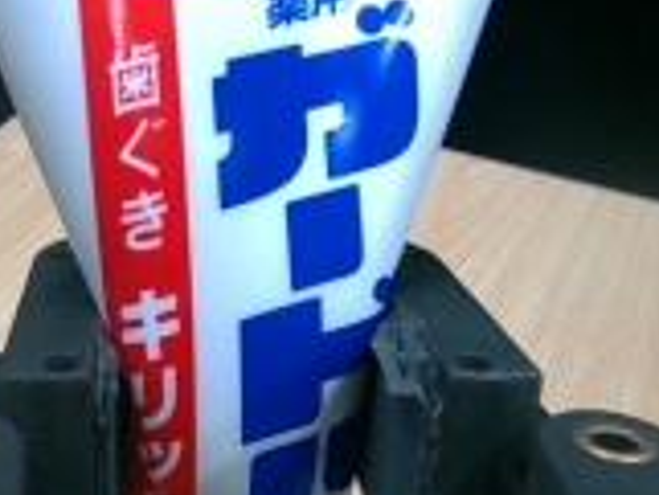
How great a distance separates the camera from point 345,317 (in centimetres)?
9.0

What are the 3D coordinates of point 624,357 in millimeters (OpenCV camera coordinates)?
(117, 46, 385)

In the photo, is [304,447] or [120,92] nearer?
[120,92]

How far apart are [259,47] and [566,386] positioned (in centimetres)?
31.8

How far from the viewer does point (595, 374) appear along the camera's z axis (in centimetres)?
37.6

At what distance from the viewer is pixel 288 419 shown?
91 mm

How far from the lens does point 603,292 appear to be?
0.418m

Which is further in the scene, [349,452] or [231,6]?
[349,452]

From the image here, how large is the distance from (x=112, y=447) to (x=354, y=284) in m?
0.028

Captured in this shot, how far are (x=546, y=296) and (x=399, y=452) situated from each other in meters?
0.335

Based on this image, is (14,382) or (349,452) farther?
(349,452)

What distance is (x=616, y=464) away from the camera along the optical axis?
3.01 inches

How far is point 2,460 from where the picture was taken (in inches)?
2.65

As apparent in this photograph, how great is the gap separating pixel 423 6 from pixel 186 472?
0.050 metres

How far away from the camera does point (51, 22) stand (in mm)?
71

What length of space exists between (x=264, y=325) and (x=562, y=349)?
319 mm

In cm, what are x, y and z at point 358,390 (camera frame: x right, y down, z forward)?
(0.3, 1.5, 9.5)

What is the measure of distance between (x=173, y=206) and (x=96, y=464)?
2.4cm

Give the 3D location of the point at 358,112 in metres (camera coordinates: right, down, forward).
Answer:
(0.002, -0.012, 0.081)

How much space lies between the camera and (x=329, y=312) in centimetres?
8.8

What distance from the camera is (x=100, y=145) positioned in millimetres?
75
